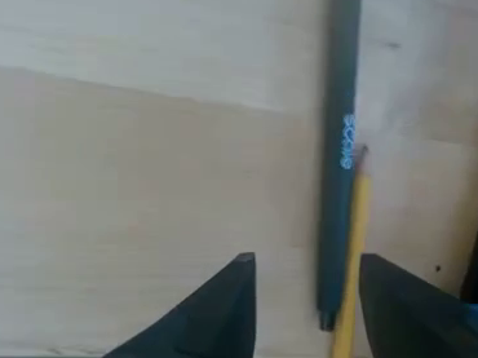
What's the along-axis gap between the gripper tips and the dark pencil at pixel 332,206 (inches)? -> Approximately 2.0 inches.
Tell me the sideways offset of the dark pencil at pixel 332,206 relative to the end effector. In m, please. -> Right 0.016 metres.
